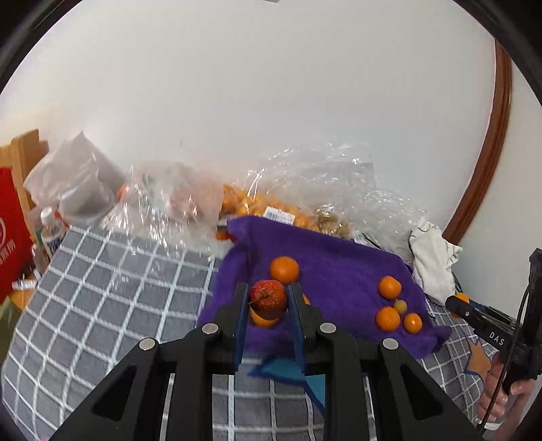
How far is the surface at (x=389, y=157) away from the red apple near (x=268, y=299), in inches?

19.5 inches

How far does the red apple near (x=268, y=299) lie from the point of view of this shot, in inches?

4.1 inches

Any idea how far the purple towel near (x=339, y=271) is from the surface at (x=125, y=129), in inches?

22.3 inches

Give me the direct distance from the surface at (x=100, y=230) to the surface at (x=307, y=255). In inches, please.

13.7 inches

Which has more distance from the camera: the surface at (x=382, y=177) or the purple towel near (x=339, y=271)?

The surface at (x=382, y=177)

